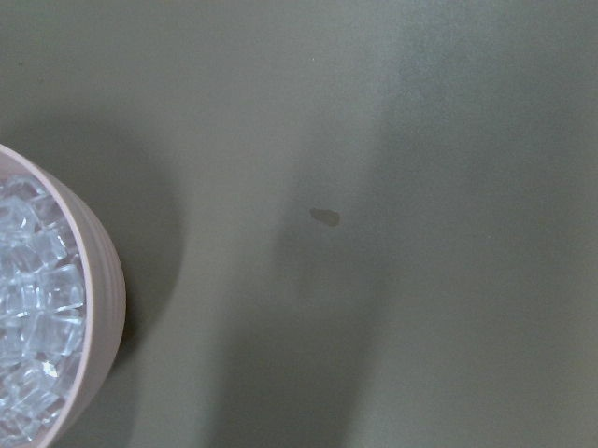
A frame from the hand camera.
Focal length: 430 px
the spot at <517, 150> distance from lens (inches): 11.4
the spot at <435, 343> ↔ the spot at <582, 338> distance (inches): 3.6
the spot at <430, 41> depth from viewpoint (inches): 12.0
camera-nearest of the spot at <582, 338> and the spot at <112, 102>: spot at <582, 338>
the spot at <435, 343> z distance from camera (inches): 11.2
